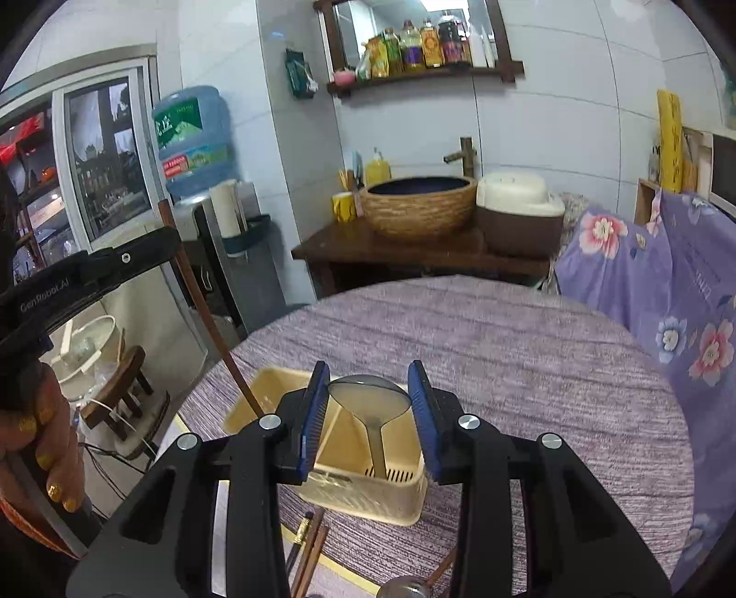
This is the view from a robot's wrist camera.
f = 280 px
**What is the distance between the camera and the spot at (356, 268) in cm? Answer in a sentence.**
That's 106 cm.

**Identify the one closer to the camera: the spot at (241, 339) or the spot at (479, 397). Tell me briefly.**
Closer: the spot at (479, 397)

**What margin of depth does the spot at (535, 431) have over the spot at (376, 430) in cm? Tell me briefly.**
15 cm more distance.

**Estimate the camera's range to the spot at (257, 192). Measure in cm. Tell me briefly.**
About 93 cm.

